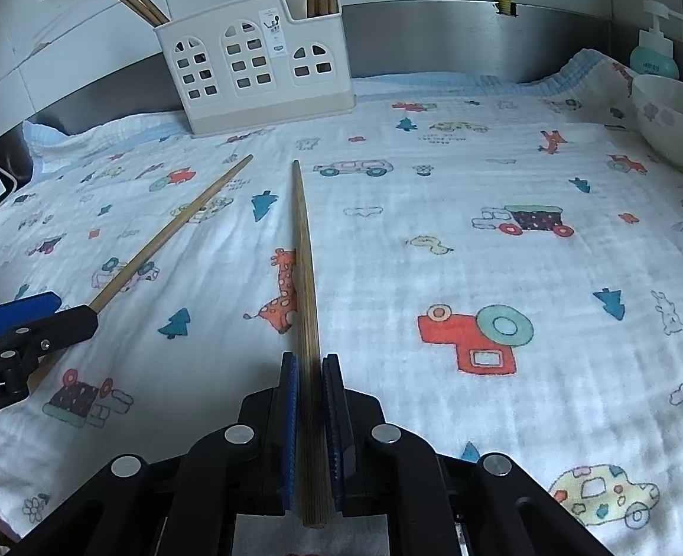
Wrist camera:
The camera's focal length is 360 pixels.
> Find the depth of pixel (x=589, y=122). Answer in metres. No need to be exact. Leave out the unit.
0.28
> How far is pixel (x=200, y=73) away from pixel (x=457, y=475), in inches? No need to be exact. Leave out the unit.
16
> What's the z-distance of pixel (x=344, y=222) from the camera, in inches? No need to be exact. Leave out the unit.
8
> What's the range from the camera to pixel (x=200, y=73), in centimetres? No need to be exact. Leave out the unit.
32
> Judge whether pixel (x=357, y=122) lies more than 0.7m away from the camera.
no
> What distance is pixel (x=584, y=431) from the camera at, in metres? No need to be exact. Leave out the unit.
0.10
